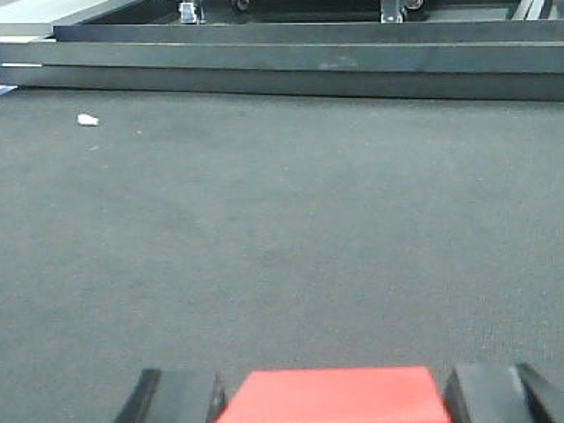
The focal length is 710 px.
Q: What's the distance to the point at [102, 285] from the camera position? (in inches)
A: 26.2 inches.
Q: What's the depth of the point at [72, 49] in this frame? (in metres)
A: 1.196 metres.
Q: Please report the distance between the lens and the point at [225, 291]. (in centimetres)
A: 63.2 centimetres.
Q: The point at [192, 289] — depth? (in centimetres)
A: 64.1 centimetres.
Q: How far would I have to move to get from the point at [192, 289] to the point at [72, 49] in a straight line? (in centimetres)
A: 69.9 centimetres.
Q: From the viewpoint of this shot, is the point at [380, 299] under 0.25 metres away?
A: No.
